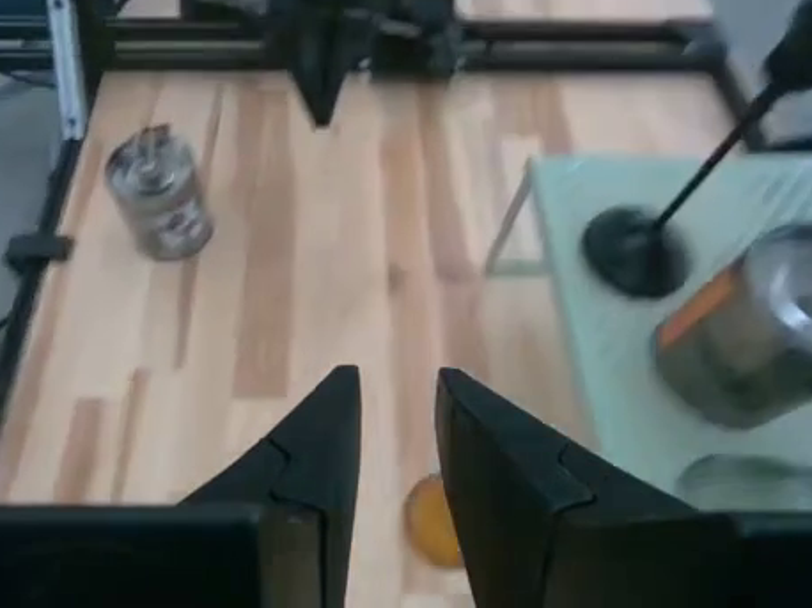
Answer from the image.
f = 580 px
| the orange label at 717,289 sideways correction (centimeters; positive means right) | 17.6 |
| lateral correction for the black stemmed holder at 633,247 | right |
| gripper advance needed to reach the black stemmed holder at 633,247 (centimeters) | 24.6 |
